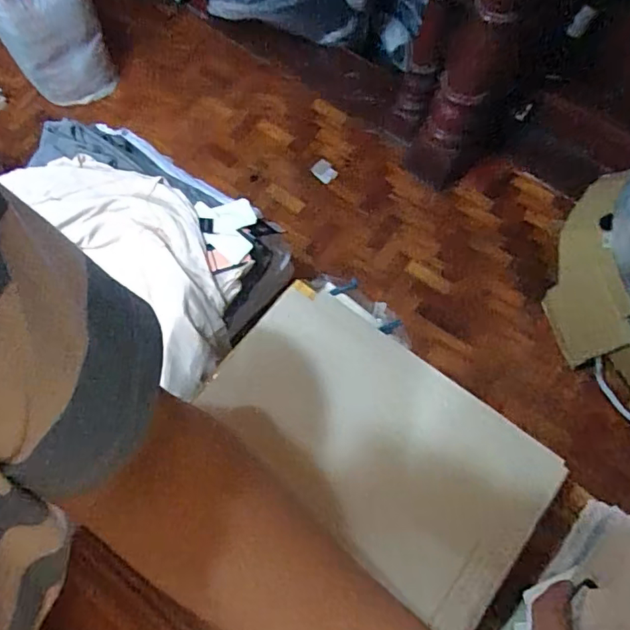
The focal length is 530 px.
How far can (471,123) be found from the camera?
1.489 m

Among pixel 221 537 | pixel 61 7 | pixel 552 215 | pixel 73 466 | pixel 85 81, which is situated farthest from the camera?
pixel 552 215

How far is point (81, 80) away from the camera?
4.689ft

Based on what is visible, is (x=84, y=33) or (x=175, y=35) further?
(x=175, y=35)

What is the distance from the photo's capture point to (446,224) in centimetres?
156.0

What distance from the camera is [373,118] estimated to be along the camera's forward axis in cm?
165.7

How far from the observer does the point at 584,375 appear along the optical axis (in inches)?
55.11

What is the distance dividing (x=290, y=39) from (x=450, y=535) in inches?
63.03

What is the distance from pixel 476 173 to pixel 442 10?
47.4 centimetres

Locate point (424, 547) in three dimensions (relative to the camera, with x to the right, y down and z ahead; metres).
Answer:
(0.085, 0.182, 0.450)

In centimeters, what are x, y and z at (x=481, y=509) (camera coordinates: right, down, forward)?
(13.5, 15.7, 46.5)

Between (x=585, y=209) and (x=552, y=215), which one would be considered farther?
(x=552, y=215)

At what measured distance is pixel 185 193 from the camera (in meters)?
0.886

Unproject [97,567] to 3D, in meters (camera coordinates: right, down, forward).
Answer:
(-0.195, 0.222, 0.482)

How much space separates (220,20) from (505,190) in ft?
3.436

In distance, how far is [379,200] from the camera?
158.9 cm

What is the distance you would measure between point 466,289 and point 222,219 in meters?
0.849

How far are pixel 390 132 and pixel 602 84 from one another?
1.870 ft

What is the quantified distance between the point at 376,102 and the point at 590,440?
1.132 metres

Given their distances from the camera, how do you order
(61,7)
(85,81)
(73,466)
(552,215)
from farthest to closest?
(552,215), (85,81), (61,7), (73,466)

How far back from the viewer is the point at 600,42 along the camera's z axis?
4.485 feet

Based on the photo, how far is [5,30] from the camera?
1311 mm

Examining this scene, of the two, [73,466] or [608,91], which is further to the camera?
[608,91]
